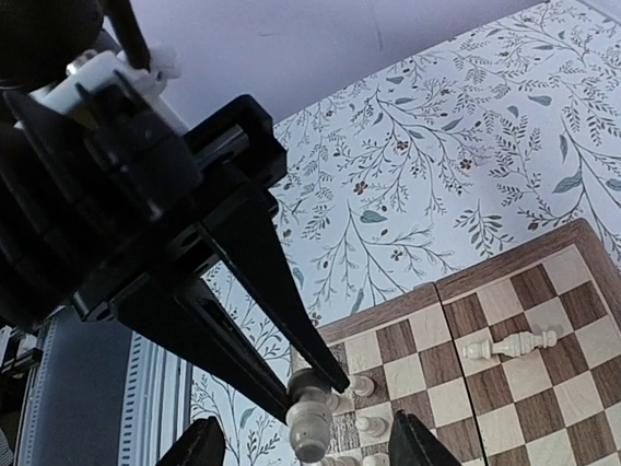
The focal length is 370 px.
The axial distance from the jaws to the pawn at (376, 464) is 7.3 centimetres.
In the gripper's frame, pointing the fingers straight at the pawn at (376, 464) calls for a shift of 5.2 centimetres to the right and 14.2 centimetres down.
